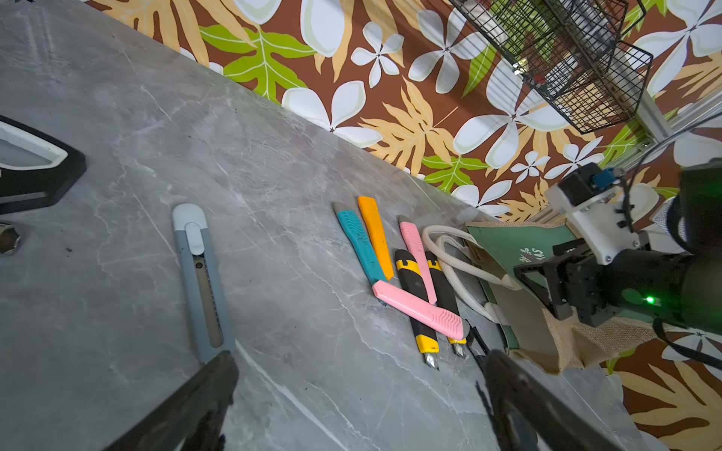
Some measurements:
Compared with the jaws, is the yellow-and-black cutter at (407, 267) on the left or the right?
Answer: right
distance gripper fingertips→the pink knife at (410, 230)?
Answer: ~0.368 m
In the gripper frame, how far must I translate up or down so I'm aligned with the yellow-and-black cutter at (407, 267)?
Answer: down by 0.141 m
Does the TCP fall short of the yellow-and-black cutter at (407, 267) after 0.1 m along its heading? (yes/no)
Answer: yes
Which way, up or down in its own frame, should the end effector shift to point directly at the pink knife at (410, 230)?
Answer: down
